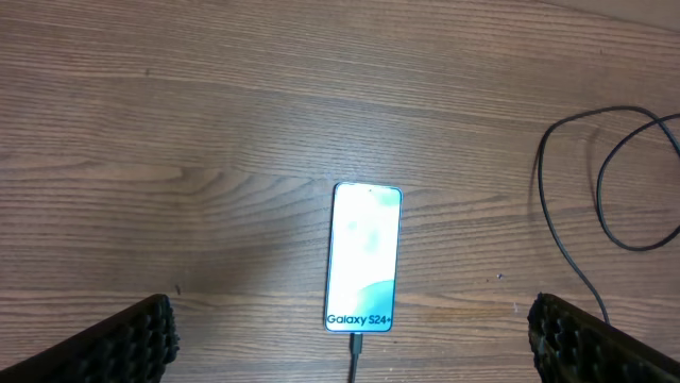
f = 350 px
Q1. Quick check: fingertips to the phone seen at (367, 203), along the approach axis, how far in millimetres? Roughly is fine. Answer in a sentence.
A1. The approach-axis offset between the TCP and the phone seen at (367, 203) is 260 mm.

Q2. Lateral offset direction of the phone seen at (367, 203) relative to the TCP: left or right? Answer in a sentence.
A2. For alignment with the phone seen at (367, 203), the direction of travel is right.

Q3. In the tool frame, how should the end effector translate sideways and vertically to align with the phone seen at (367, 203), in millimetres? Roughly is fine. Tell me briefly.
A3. Move the gripper 28 mm right and 104 mm down.

